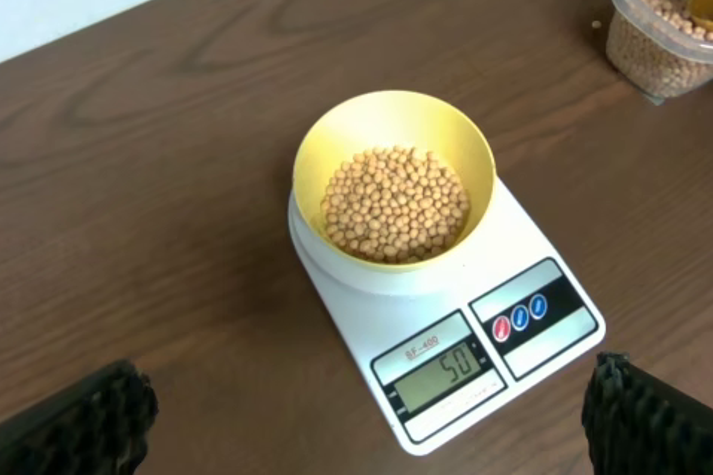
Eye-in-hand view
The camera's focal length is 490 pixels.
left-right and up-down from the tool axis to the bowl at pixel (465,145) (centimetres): right by 6.0, then down by 2.1
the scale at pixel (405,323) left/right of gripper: right
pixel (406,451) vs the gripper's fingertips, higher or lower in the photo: lower
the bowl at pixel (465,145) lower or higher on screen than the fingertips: higher
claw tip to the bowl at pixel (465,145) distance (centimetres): 23.5
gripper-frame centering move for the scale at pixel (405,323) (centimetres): right by 2.3, then down by 12.3
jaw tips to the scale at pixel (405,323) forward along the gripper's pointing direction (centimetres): 17.7
